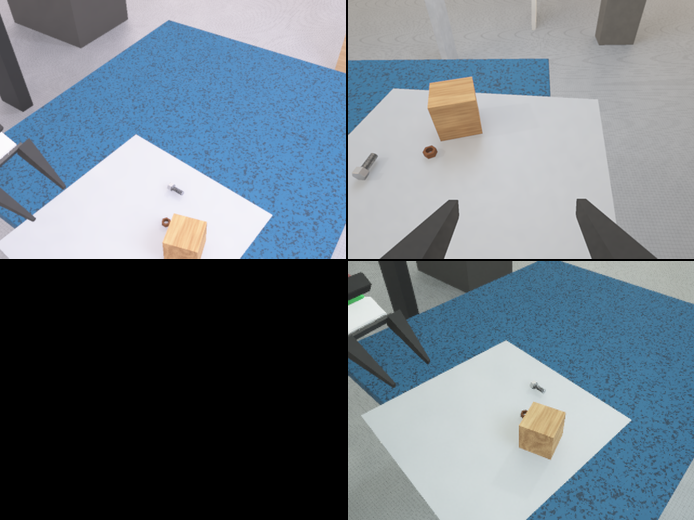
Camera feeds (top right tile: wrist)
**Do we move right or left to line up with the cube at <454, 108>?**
Left

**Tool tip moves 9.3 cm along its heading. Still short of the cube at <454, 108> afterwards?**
Yes

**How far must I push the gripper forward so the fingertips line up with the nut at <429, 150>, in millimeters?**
191 mm

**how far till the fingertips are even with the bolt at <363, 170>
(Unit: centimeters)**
15.5 cm

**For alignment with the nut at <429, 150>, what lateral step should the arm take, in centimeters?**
12.3 cm left

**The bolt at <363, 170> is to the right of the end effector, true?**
No

